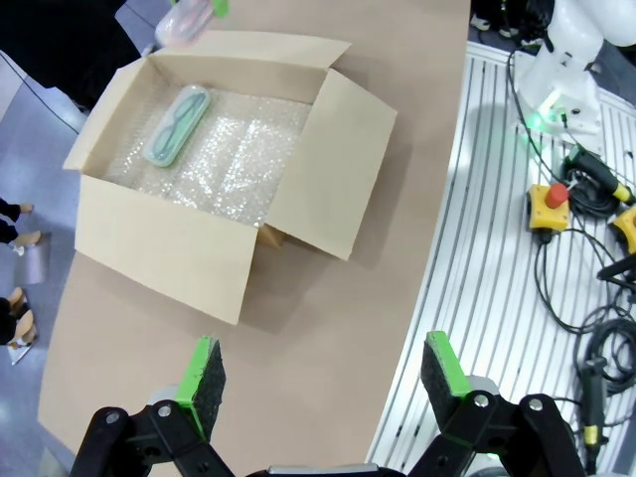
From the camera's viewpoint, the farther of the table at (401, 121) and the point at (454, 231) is the point at (454, 231).
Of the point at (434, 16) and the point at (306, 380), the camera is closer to the point at (306, 380).
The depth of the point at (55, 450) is 132.9 centimeters.
